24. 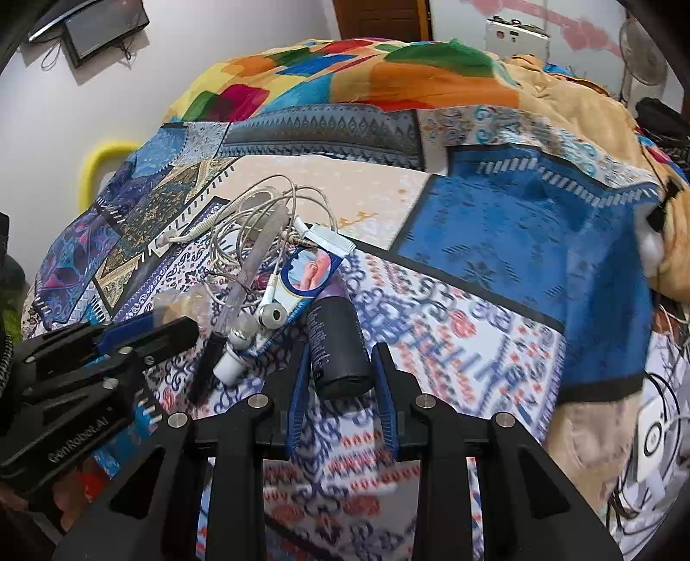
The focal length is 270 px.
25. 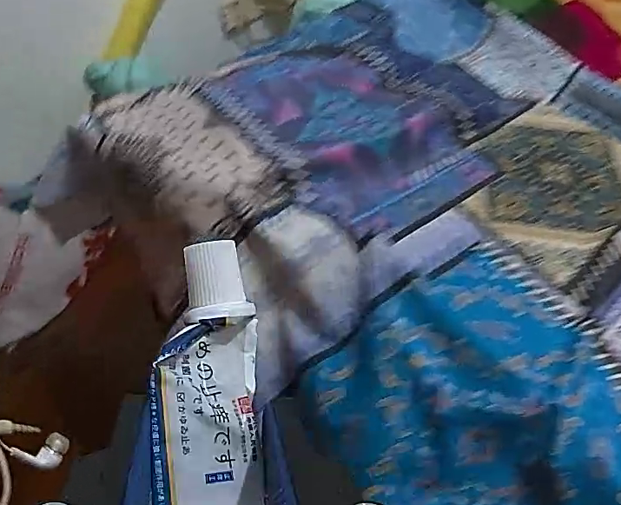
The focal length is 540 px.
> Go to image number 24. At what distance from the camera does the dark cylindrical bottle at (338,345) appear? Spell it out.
eleven centimetres
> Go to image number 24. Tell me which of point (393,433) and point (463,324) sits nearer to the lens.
point (393,433)
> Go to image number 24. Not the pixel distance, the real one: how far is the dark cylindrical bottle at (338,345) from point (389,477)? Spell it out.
seven centimetres
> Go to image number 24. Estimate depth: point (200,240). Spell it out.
twenty-two centimetres
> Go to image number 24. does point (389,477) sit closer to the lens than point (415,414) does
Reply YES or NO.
NO
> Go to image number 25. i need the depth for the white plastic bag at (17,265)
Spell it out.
eighty-five centimetres
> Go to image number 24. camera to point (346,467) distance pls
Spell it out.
eleven centimetres
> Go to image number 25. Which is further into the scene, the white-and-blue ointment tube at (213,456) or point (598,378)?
point (598,378)
